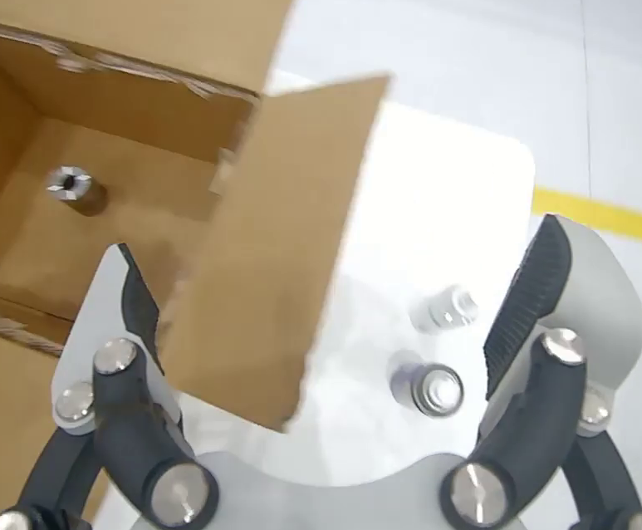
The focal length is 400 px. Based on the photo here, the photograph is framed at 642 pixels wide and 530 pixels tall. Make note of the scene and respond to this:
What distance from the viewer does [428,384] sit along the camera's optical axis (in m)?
0.332

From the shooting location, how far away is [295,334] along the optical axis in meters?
0.222

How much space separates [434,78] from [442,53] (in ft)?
0.388

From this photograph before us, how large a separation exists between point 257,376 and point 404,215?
29.6 cm

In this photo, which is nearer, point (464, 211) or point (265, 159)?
point (265, 159)

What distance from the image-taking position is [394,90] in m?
1.256

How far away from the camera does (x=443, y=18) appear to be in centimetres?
133.6

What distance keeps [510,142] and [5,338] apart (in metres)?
0.548

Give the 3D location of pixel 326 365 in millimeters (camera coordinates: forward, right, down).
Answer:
(431, 1, 108)

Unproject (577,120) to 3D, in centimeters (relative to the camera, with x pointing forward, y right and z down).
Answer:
(126.5, 87.3, -47.4)

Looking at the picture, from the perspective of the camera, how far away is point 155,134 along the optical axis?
44.0 centimetres

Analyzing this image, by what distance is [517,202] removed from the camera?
1.583ft

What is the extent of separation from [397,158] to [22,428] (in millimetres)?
417

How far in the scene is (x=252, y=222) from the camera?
270 millimetres

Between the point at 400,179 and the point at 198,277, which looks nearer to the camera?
the point at 198,277

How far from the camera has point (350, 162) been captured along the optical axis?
0.242 m

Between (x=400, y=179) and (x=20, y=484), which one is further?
(x=400, y=179)
